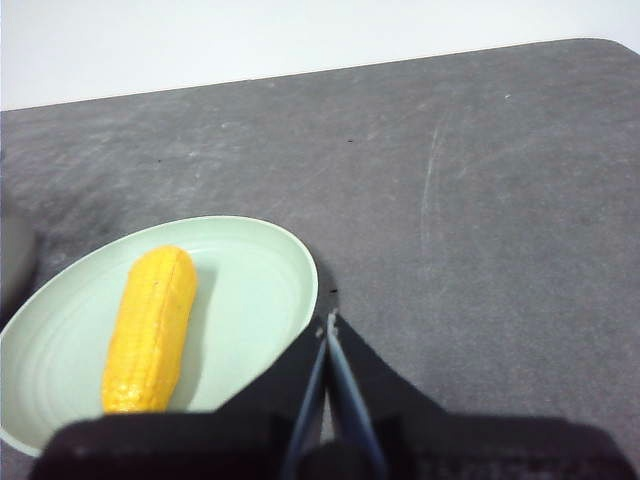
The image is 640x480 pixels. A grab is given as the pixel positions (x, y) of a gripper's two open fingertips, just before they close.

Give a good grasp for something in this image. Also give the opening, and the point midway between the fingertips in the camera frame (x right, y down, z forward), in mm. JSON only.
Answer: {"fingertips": [[97, 353], [219, 315]], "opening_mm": 75, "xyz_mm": [-105, 60, 282]}

